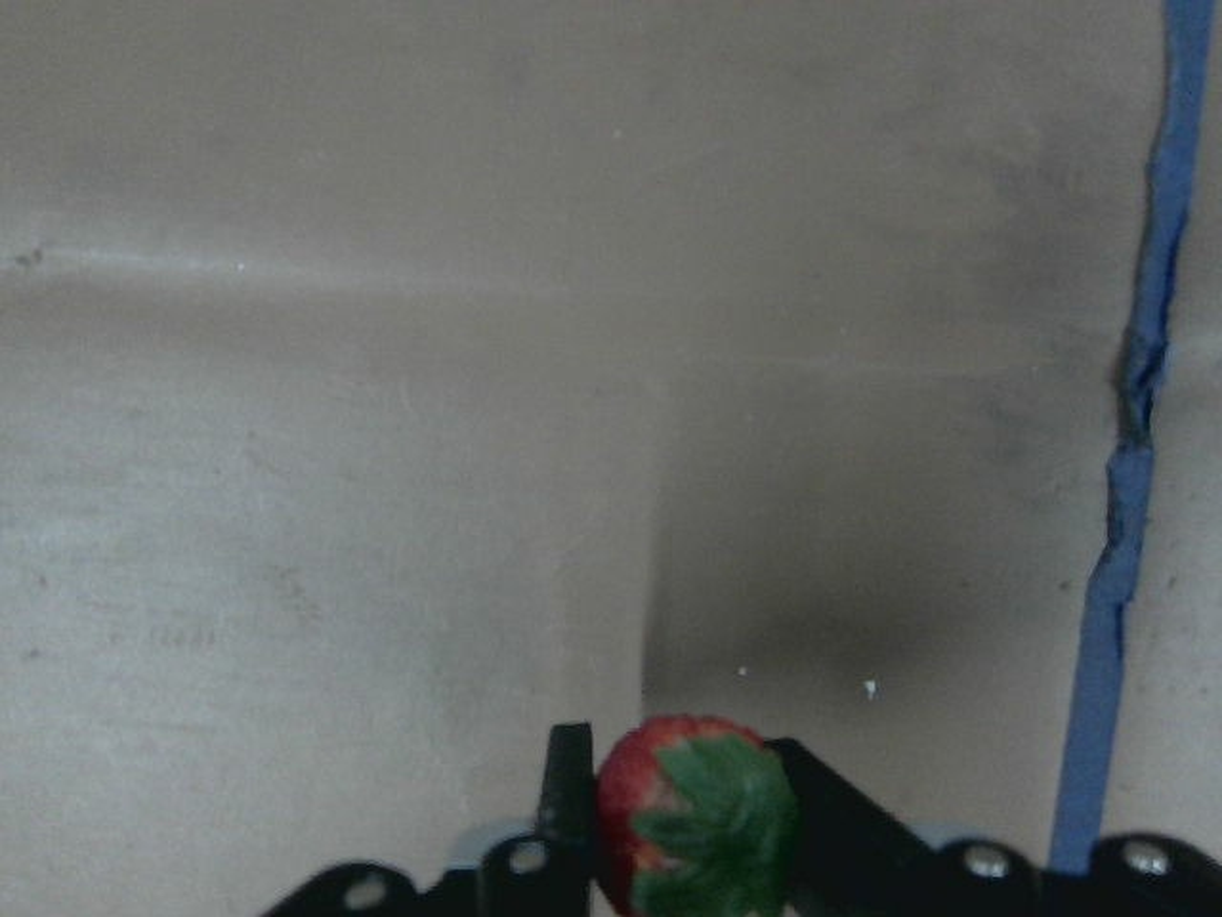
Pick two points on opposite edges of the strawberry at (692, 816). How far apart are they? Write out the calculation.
Physical span ≈ 2.9 cm
Edge pixels: (598, 816), (797, 816)
Span in the image = 797 - 598 = 199 px
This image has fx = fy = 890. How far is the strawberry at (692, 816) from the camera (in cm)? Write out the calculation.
Depth = focal length * physical span / span in the image = 890 * 2.9 / 199 = 13.0 cm
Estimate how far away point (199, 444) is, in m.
0.171
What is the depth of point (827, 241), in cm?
17.0
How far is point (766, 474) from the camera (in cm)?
17.5
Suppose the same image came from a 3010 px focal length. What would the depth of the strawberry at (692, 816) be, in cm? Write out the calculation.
Depth = focal length * physical span / span in the image = 3010 * 2.9 / 199 = 43.9 cm
